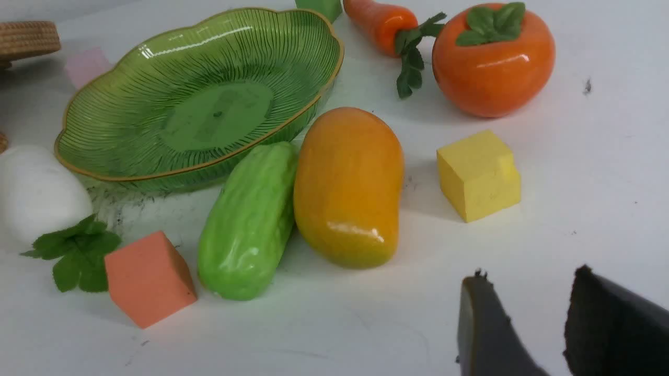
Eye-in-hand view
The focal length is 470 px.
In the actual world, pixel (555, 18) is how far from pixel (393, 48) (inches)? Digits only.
5.7
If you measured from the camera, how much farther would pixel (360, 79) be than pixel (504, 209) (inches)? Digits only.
5.4
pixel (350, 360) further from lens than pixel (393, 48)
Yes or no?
No.
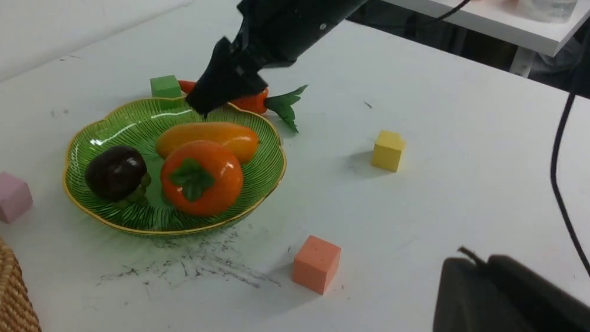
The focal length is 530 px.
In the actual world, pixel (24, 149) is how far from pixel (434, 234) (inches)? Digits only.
20.0
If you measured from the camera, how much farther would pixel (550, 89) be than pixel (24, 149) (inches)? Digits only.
9.2
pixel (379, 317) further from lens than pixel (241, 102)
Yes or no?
No.
